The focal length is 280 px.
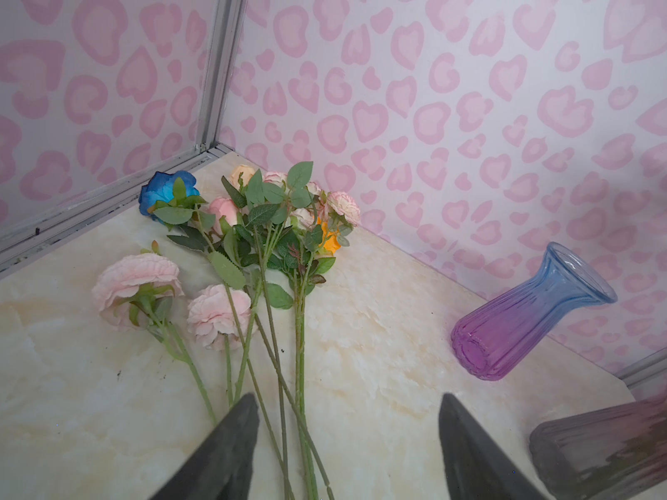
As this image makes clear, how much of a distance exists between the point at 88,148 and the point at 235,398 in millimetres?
383

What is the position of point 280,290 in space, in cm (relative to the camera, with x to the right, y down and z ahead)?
(-7.4, 5.4, 40.1)

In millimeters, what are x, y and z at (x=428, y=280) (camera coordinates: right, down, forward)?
(209, 62, 606)

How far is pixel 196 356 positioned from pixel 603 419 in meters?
0.495

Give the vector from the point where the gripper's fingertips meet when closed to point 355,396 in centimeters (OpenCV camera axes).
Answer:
(2.5, 11.9, 25.2)

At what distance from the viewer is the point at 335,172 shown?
0.625 meters

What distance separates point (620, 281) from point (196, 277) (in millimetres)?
859

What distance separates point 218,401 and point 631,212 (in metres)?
0.781

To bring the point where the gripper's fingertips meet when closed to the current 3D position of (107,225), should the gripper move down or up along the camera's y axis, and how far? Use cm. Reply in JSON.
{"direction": "up", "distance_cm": 8.0}

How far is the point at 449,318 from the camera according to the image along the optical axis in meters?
0.543

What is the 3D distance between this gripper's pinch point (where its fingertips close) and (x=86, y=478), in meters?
0.241

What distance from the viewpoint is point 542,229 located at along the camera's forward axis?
1.921ft

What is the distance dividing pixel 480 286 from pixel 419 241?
19.5 cm

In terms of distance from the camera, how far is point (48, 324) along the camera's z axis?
26.6cm

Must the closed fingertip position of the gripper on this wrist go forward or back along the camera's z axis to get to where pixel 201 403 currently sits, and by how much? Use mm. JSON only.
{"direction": "forward", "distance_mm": 180}

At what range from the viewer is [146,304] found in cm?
27.8

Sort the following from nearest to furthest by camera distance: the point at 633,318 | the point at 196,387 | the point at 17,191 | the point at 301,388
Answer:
the point at 196,387
the point at 301,388
the point at 17,191
the point at 633,318

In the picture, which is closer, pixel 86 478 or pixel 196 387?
pixel 86 478

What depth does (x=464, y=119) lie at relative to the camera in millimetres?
520

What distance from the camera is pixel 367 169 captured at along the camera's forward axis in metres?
0.607

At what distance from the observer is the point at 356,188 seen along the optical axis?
63.2cm

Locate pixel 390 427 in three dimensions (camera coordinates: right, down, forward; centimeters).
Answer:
(7.0, 20.2, 33.7)

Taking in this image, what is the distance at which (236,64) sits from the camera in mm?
561

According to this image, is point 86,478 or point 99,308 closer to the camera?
point 86,478

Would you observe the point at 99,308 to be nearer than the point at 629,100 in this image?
Yes

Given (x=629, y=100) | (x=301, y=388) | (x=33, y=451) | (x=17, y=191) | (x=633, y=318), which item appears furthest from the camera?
(x=633, y=318)

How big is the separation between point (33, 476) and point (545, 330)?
0.554m
